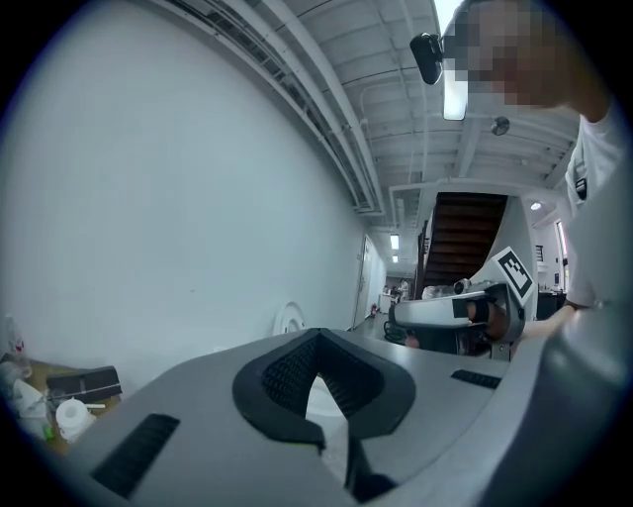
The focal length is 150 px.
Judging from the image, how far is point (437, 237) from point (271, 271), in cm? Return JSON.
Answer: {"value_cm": 290}
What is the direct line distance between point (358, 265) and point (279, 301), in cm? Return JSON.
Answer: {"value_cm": 215}
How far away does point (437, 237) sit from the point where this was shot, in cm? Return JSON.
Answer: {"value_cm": 231}
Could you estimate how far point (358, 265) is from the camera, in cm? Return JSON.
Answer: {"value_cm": 293}
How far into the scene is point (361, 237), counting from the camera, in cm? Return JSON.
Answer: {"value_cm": 303}
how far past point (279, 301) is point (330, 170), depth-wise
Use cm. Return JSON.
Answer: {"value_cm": 63}
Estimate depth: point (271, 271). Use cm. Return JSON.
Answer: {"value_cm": 104}
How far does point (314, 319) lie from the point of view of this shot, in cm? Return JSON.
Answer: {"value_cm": 158}
